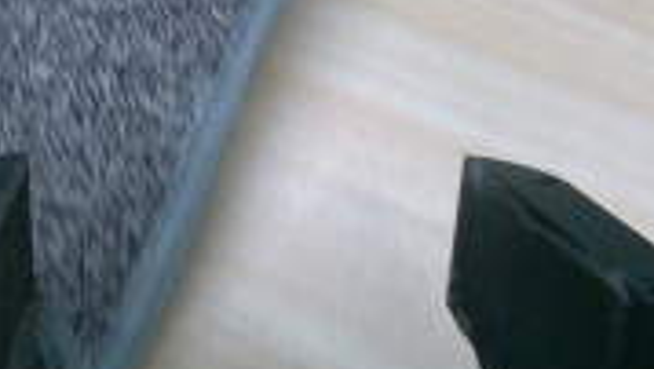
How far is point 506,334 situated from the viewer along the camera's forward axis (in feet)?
0.303

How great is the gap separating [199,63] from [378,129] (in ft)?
0.118

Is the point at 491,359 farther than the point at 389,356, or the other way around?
the point at 389,356

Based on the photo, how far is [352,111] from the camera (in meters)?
0.154

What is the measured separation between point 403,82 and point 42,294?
3.21 inches

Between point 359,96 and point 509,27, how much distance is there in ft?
0.117

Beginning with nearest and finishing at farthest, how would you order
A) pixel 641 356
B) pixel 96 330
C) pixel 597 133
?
pixel 641 356 < pixel 96 330 < pixel 597 133

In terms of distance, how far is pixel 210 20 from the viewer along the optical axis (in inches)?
6.12

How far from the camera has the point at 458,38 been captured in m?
0.166

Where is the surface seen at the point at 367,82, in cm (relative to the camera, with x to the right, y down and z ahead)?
(0.7, -2.0, 15.8)

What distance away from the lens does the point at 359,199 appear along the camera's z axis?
14.5 centimetres

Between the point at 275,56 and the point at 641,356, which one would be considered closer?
the point at 641,356

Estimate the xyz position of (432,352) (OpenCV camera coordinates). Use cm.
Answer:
(1.6, 2.7, 13.3)

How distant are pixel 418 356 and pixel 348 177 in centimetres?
3.4

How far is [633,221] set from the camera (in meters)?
0.149

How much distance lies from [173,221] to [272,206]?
0.018 meters

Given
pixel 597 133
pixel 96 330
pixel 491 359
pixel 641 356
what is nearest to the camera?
pixel 641 356

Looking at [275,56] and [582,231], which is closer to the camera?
[582,231]

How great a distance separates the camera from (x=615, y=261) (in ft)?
0.258

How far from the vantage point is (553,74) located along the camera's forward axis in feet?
0.537

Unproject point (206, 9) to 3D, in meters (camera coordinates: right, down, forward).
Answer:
(-0.024, -0.035, 0.157)

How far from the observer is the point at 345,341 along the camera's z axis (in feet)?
0.432
